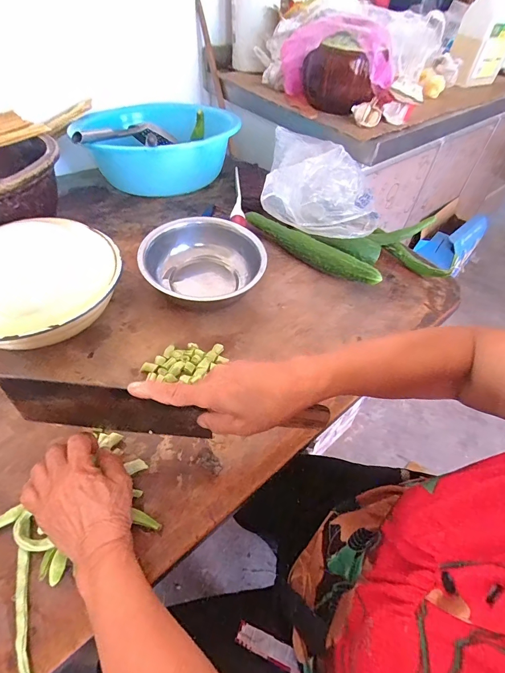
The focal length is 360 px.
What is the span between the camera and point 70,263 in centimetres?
50.8

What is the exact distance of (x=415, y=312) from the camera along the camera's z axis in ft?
2.025

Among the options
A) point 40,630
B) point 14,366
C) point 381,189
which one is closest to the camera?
point 40,630

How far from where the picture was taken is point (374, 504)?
0.443m

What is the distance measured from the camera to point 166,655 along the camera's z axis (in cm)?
28.2

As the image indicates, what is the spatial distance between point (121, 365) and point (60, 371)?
79mm

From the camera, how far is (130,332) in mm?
543

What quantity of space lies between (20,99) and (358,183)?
1.600 m

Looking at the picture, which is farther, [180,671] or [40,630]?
[40,630]

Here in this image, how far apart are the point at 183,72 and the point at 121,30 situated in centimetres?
32.9

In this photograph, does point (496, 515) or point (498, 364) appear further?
point (498, 364)

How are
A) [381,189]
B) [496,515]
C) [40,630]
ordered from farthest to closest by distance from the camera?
[381,189] > [40,630] > [496,515]

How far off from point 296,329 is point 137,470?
1.005 ft

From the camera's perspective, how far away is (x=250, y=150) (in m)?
1.079

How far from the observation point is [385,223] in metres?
1.092

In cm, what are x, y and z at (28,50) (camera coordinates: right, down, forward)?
(-85.6, -109.3, 135.5)

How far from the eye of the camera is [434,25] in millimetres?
882

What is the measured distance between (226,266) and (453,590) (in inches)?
21.26

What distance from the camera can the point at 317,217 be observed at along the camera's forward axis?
0.689 metres

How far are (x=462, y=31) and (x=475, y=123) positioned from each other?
0.222 metres

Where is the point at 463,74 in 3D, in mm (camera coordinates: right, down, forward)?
(550, -682, 925)

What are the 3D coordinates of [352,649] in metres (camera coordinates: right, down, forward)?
(0.080, 0.251, 0.285)
